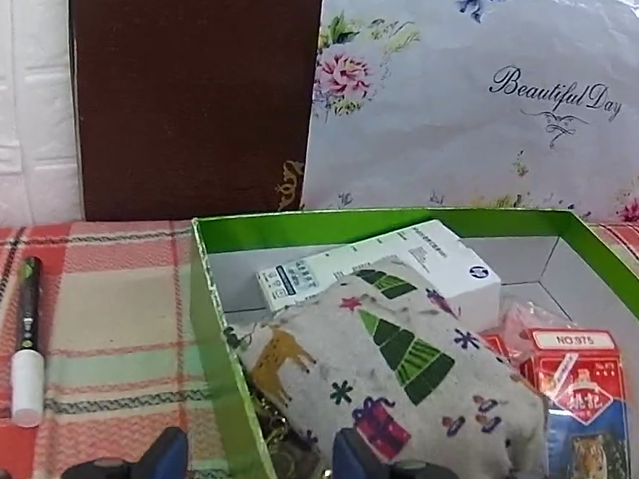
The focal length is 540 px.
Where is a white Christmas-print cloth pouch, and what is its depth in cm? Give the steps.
Pixel: (386, 368)
Edges: (323, 464), (469, 328)
Apparent span = √((469 - 323)² + (464 - 328)²) = 200 px
True span ≈ 7.7 cm
Distance = focal length × true span / apparent span = 540 × 7.7 / 200 = 20.8 cm
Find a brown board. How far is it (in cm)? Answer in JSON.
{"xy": [193, 50], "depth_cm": 33.3}
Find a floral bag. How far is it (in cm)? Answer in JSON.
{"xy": [495, 78], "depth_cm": 37.7}
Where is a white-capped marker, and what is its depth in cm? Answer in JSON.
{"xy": [27, 348], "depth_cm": 27.0}
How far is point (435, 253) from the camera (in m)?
0.28
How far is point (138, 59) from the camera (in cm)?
33.2
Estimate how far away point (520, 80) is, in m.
0.38
